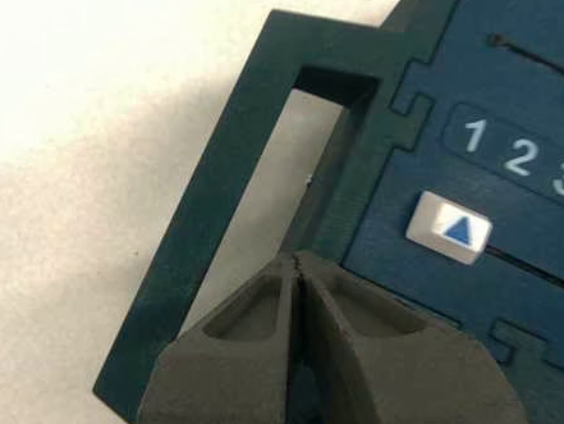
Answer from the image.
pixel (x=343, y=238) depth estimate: 0.15 metres
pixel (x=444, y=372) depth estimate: 0.08 metres
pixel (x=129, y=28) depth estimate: 0.23 metres
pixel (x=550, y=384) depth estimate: 0.15 metres
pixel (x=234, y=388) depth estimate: 0.08 metres
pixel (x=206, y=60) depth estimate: 0.24 metres
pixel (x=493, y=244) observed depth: 0.15 metres
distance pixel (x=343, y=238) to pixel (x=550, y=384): 0.07 metres
